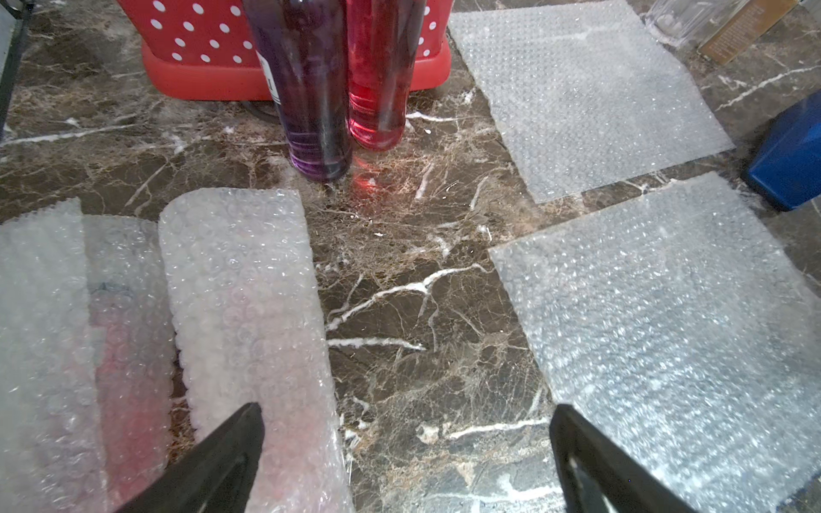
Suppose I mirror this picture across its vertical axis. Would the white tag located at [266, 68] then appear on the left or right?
right
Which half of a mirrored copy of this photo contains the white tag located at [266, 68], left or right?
right
